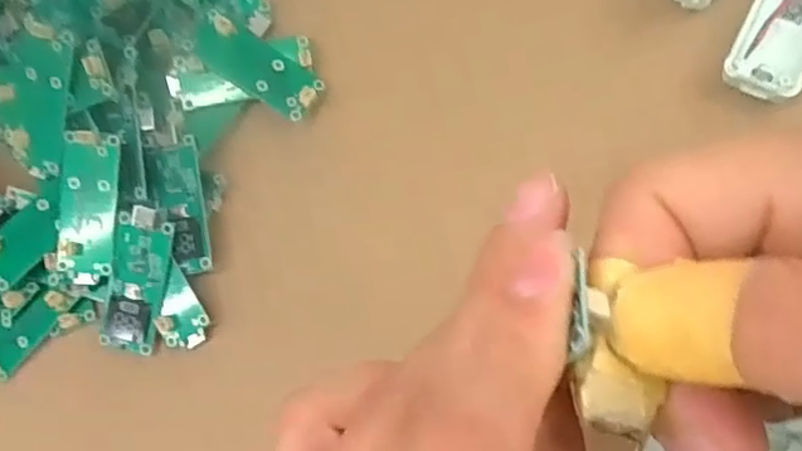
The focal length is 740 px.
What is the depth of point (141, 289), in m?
0.254
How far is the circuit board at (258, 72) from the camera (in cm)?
26.0
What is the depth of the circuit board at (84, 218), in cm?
25.3
